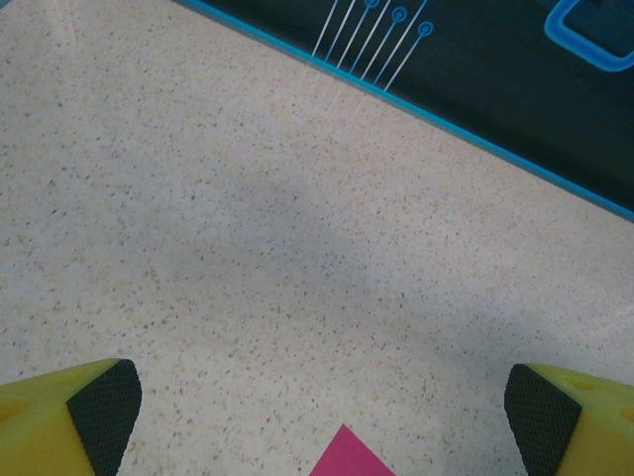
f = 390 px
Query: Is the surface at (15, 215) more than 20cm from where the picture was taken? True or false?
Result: True
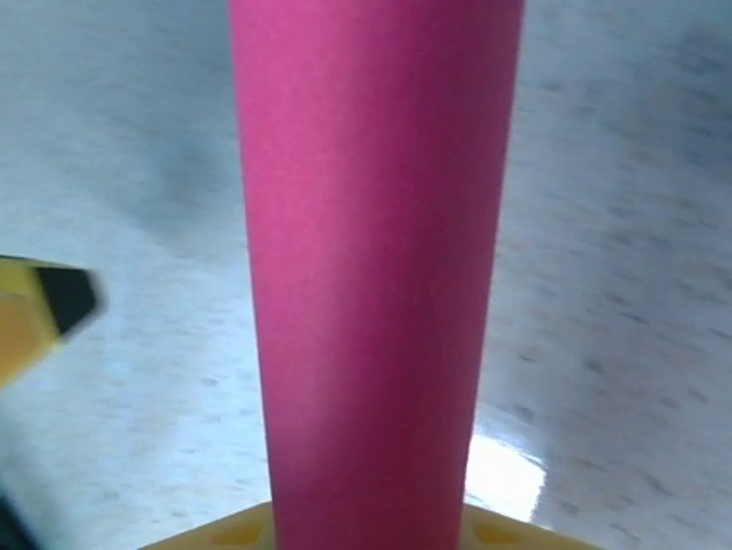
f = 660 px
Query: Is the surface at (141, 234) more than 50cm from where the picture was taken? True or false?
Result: False
